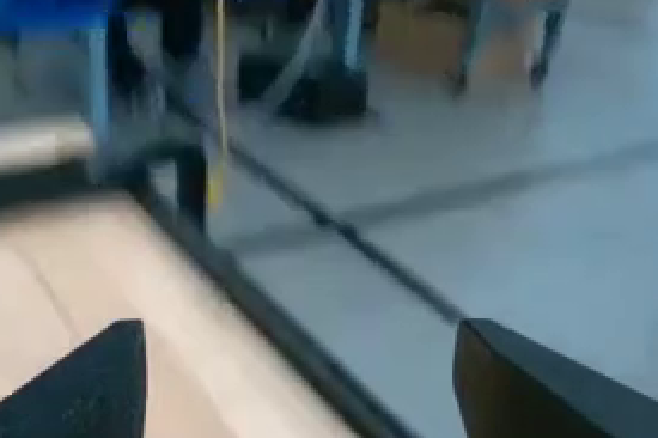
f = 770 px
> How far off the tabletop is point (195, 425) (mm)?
0 mm
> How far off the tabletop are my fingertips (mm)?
276 mm
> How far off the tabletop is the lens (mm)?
347 mm
